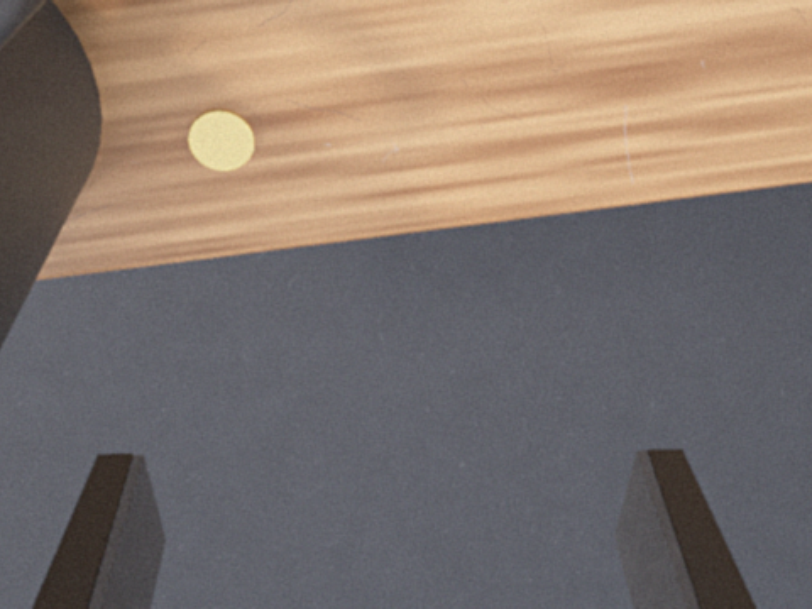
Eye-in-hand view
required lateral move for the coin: left
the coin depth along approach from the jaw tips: 135 mm
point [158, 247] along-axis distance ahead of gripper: 135 mm
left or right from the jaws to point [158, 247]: left
